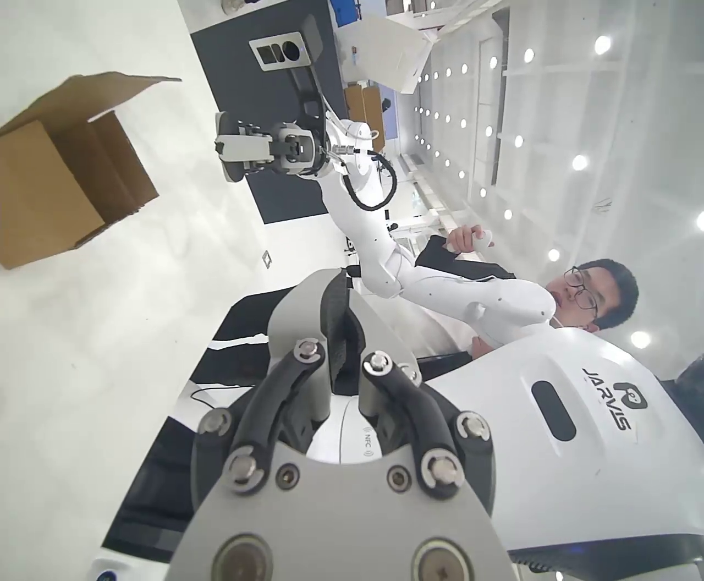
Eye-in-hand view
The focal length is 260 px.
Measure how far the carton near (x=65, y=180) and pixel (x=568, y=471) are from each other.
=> Just about 19.0 inches.
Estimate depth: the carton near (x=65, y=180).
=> Looks like 6.2 inches.
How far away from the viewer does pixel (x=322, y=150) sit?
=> It's about 12.9 inches away.
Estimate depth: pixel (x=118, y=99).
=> 6.8 inches or so.
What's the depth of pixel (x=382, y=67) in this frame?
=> It's about 38.0 inches away.
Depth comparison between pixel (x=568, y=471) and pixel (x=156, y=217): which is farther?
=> Probably pixel (x=156, y=217).
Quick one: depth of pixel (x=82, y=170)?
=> Somewhere near 8.1 inches.
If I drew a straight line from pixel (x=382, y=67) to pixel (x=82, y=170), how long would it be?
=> Looks like 44.7 inches.
